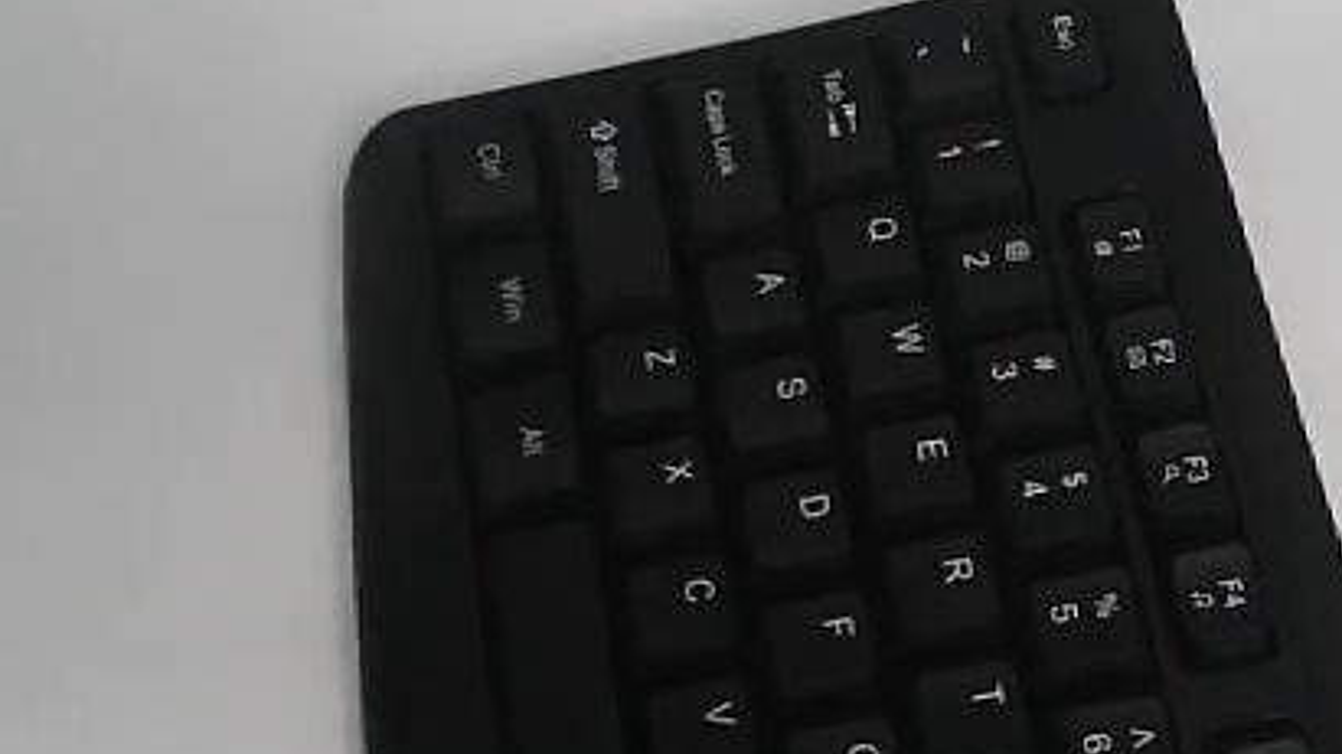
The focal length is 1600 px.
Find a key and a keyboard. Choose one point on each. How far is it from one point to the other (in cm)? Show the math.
Key: pixel (524, 432), depth ≈ 24.3 cm
Keyboard: pixel (821, 390), depth ≈ 24.4 cm
Gap in the image plane ≈ 4.5 cm
Depth gap = 24.4 - 24.3 = 0.1 cm
Total distance = √(gap in the image plane² + depth gap²) = √(4.5² + 0.1²) = 4.5 cm
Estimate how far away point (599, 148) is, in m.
0.257
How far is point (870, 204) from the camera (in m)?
0.250
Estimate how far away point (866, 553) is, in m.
0.235
